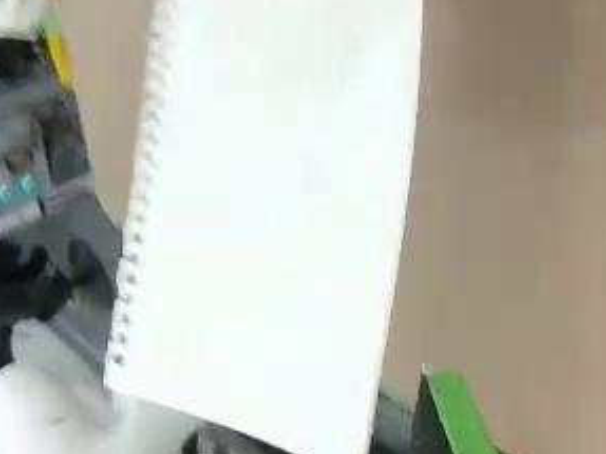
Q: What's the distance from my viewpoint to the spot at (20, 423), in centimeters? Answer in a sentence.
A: The spot at (20, 423) sits 77.6 centimeters from the camera.
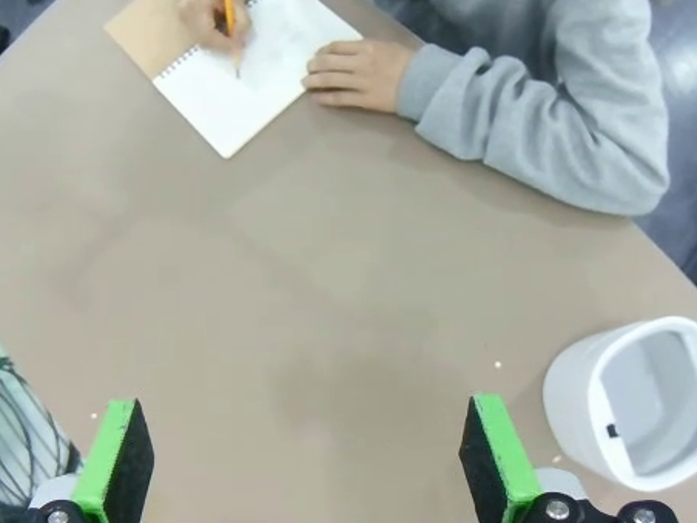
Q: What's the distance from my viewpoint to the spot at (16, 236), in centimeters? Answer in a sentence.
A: The spot at (16, 236) sits 59.8 centimeters from the camera.
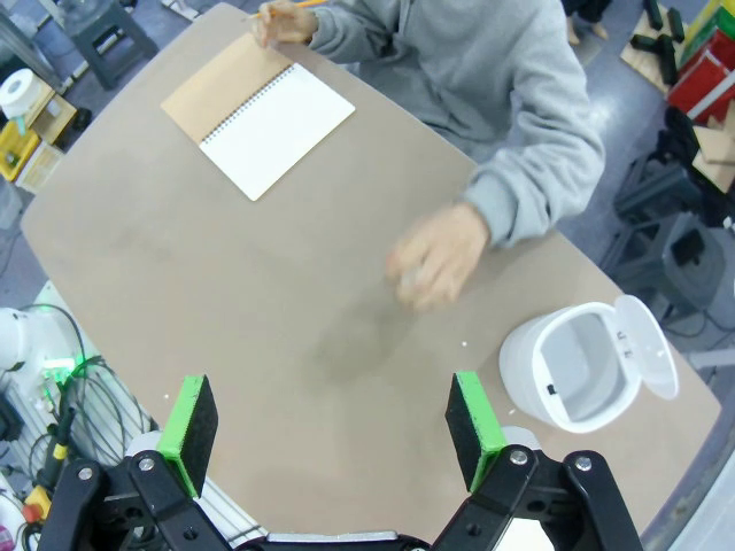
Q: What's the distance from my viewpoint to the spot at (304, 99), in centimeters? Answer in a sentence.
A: The spot at (304, 99) sits 60.6 centimeters from the camera.
